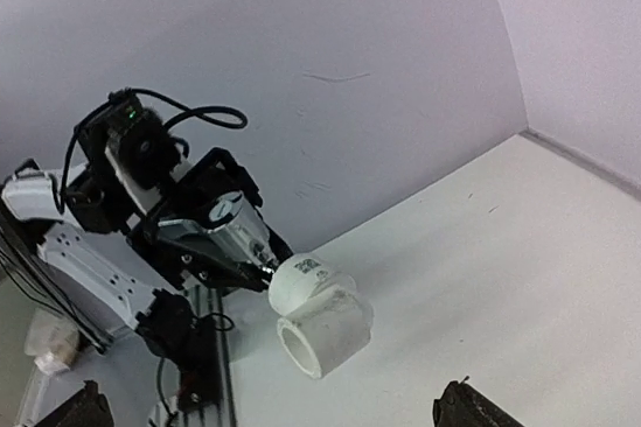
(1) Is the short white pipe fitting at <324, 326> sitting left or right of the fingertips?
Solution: right
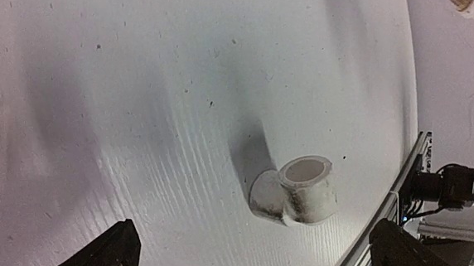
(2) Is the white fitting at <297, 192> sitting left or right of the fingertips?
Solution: right
